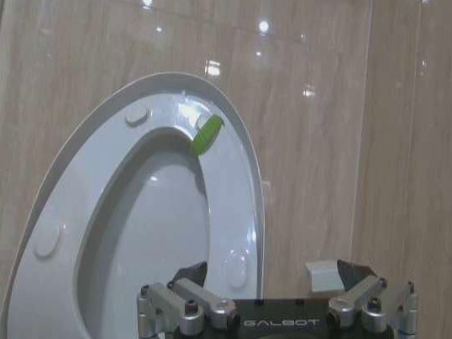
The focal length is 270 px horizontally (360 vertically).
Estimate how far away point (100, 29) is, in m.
0.791
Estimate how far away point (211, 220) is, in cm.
45.9
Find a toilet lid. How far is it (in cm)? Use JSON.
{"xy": [130, 209], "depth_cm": 50.6}
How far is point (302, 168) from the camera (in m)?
0.788
